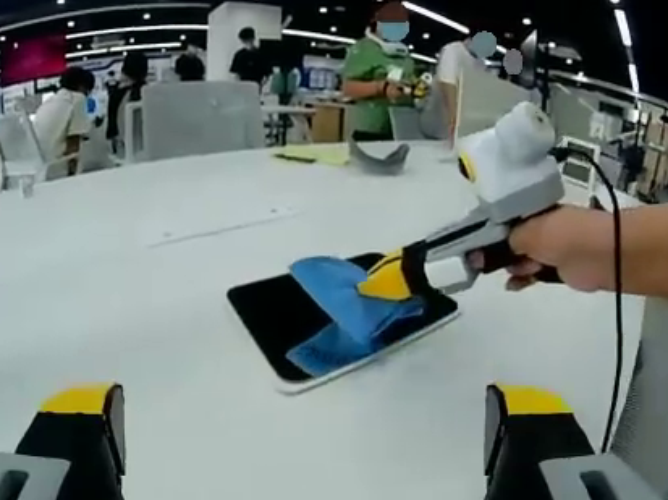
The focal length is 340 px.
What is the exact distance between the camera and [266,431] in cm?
23.0

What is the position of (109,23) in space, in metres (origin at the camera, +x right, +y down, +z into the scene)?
(-4.077, -4.253, 4.327)

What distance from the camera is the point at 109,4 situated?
3.620 m

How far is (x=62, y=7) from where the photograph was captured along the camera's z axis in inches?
117.22

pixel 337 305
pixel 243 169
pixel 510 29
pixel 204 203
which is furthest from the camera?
pixel 510 29

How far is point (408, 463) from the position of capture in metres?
0.213

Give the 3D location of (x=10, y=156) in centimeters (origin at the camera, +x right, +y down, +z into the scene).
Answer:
(-165.1, -47.6, 112.4)

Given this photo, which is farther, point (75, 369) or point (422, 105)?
point (422, 105)

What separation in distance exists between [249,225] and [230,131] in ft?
2.357

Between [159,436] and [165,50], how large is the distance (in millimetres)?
7043

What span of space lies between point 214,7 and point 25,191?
6.203m

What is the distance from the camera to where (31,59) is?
151.5 centimetres

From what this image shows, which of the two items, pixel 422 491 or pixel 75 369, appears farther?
pixel 75 369

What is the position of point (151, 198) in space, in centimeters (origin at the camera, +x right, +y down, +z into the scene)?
(-38.6, -10.9, 65.1)

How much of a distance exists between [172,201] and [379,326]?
531 millimetres

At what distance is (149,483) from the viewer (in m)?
0.169

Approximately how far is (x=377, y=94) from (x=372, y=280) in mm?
1504

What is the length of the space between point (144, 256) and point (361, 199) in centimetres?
45.2

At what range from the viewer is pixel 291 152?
1085 mm

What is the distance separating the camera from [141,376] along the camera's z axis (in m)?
0.255

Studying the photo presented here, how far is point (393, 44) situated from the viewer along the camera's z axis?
152.1 cm

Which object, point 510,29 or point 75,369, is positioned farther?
point 510,29

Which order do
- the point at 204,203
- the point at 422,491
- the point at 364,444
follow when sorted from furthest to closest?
the point at 204,203, the point at 364,444, the point at 422,491
